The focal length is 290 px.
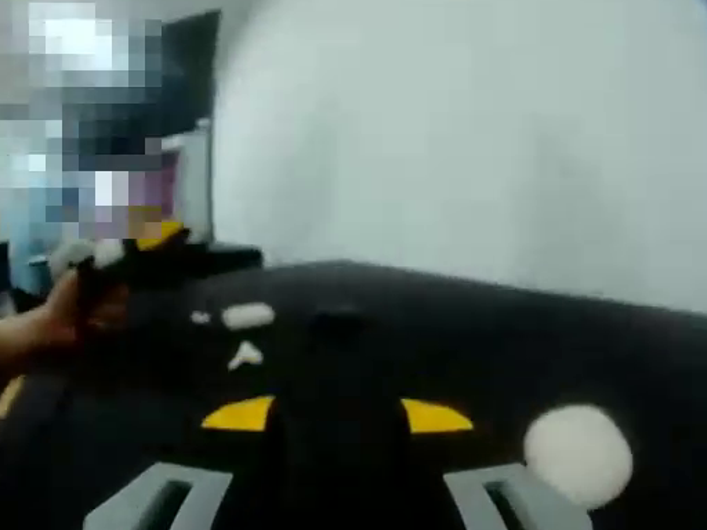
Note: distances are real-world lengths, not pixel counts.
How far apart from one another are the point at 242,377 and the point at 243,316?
0.12m

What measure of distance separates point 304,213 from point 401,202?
1.552 feet

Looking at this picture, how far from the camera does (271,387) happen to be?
7.76 inches

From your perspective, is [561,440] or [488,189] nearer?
[561,440]

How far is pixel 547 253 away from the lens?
411 millimetres

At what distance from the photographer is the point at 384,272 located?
2.146 feet

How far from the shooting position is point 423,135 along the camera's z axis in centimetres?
59.2

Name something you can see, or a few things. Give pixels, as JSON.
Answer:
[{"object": "white round case", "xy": [577, 453]}]

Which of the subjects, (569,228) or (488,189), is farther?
(488,189)

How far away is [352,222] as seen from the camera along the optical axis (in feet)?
2.75

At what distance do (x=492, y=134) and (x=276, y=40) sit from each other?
4.005ft

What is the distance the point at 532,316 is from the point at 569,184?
235 mm

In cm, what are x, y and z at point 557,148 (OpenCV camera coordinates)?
(33.5, -19.0, 36.4)

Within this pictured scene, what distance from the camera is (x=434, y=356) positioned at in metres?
0.24

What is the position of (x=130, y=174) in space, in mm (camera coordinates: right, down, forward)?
(-641, -267, 635)

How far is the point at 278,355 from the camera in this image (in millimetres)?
252

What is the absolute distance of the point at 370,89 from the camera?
0.69 meters
